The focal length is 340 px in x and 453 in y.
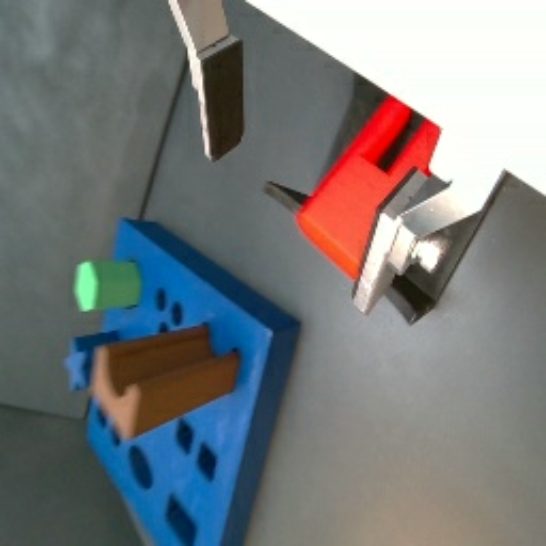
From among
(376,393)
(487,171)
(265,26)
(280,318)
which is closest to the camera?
(487,171)

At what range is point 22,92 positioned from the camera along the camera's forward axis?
36.8cm

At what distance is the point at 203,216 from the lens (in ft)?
1.24

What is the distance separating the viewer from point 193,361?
0.28 metres

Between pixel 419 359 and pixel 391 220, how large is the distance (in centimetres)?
17.9

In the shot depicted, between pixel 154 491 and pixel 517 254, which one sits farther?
pixel 154 491

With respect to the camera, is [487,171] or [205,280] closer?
[487,171]

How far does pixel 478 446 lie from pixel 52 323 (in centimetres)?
50.9

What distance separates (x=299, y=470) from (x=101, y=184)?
13.39 inches

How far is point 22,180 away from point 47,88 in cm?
9.1

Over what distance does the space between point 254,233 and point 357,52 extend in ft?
0.86

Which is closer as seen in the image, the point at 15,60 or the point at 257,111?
the point at 257,111

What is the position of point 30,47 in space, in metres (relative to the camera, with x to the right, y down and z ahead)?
(-0.253, -0.183, 0.355)

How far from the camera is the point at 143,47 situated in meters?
0.37

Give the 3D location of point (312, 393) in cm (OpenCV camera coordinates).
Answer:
(4.2, 8.1, 30.5)

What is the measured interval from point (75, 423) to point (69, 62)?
0.39 m

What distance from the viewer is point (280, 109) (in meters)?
0.32

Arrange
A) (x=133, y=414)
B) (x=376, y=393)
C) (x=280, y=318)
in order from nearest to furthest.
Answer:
1. (x=133, y=414)
2. (x=376, y=393)
3. (x=280, y=318)

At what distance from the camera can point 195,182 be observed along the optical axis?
385 mm

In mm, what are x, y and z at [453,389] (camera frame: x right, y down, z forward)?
(135, 62, 240)

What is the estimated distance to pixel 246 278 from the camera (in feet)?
1.13

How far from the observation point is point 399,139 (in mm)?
251

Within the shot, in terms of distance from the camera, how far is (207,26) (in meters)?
0.12
